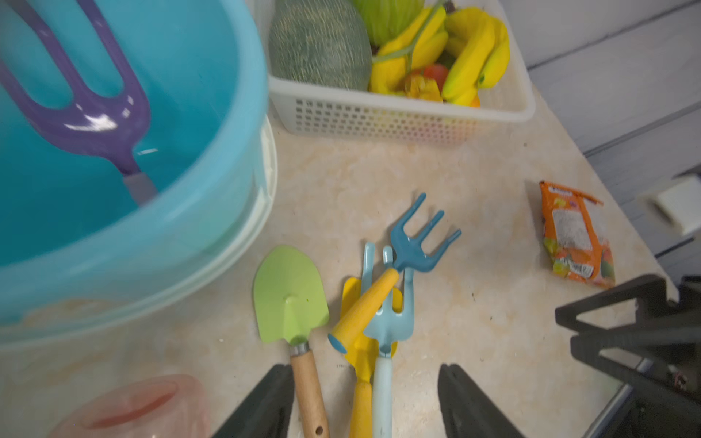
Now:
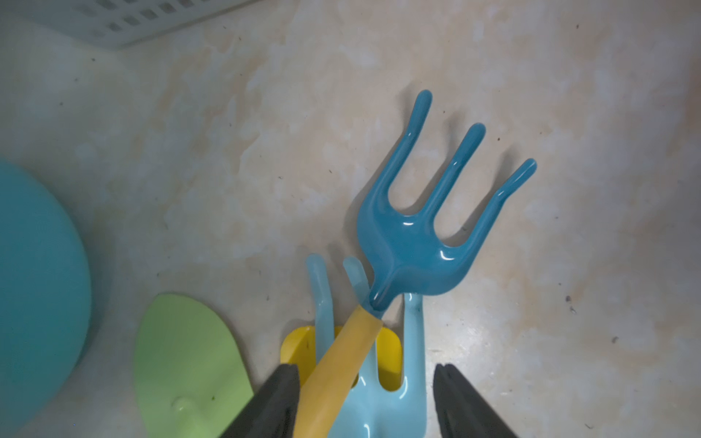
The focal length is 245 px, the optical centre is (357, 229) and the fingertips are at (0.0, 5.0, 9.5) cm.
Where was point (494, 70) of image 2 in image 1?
[447, 195]
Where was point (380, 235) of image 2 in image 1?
[399, 243]
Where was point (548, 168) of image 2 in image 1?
[465, 236]
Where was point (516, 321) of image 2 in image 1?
[451, 300]
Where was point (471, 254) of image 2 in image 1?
[435, 262]
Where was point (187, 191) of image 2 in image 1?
[309, 200]
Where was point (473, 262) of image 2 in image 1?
[435, 266]
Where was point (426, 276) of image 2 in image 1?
[417, 265]
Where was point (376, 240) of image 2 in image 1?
[397, 245]
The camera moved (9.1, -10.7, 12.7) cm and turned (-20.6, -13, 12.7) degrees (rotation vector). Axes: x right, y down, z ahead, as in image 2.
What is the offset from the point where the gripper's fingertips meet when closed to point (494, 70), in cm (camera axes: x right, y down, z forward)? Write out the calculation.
Match in image 1: (447, 195)
Lens distortion: small, but non-square pixels can throw off triangulation
Depth by eye: about 14.5 cm
Right of the camera: about 8.1 cm
Down from the camera: about -8.9 cm
From the fingertips = (right, down, depth) - fingertips = (8.1, -8.9, 14.5) - (0.0, 5.0, 9.5) = (8.1, -13.9, 5.0) cm
Would closing now pinch that exact spot? no
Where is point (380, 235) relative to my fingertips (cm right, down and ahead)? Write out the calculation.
Match in image 1: (399, 243)
Lens distortion: small
Without the rotation = (399, 243) rotated by (20.6, 13, -12.7) degrees = (456, 133)
Disparity in y = 133 - 235 = -102 px
Pixels from centre = 133 - 229 = -96 px
Depth = (focal length * move down - pixels from centre * move ahead) / disparity = (245 * (-10.7) - (-96) * 12.7) / (-102) = (-2621.5 - (-1219.2)) / (-102) = -1402.3 / (-102) = 13.7 cm
Right of the camera = (x - centre x) * depth / focal length = (380 - 357) * 13.7 / 245 = 1.3 cm
Down from the camera = (y - centre y) * depth / focal length = (235 - 229) * 13.7 / 245 = 0.3 cm
From the fingertips = (right, down, depth) - fingertips = (1.3, 0.3, 13.7) - (0.0, 5.0, 9.5) = (1.3, -4.7, 4.2) cm
Would closing now pinch that exact spot? no
